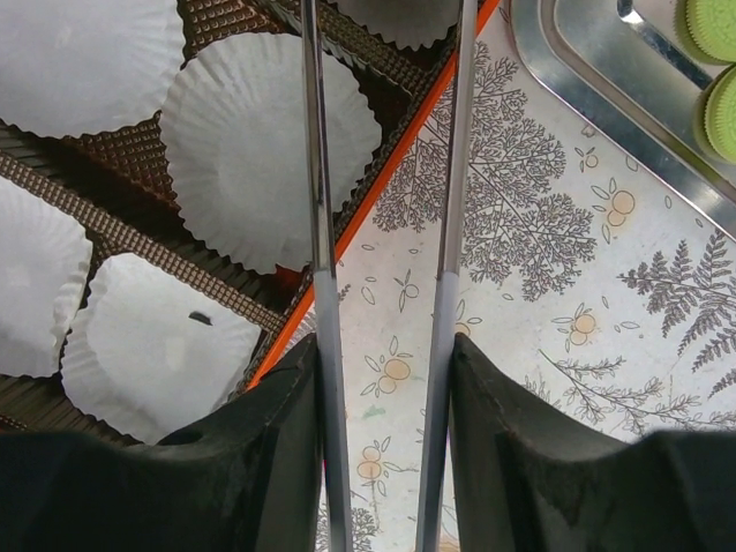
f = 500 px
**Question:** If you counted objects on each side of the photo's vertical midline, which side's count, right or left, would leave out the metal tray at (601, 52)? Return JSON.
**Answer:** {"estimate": "left"}

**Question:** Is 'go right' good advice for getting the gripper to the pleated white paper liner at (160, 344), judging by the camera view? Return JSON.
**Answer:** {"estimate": "no"}

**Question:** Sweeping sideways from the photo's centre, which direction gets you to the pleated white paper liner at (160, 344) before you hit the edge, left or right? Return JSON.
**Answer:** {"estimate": "left"}

